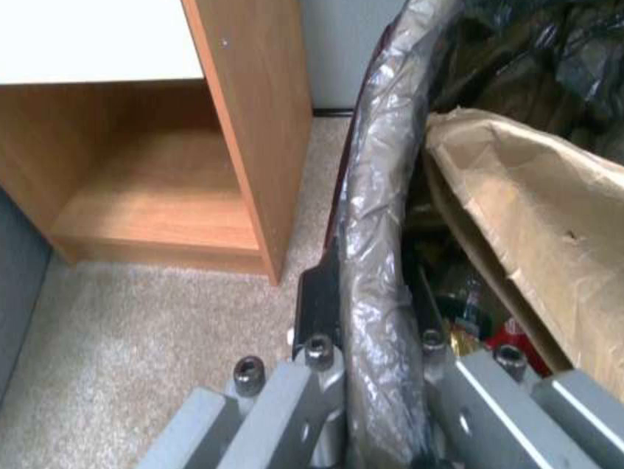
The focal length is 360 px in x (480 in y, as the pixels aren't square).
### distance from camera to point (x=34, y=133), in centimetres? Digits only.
58.4

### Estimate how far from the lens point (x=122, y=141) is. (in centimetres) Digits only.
70.5

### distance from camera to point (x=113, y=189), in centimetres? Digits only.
64.1

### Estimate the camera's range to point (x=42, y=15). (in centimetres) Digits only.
31.3

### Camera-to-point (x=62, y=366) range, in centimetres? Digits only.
56.2

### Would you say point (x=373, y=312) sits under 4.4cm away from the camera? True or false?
False.

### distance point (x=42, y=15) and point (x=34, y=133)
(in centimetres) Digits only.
34.5

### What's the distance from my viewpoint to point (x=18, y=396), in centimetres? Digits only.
54.0

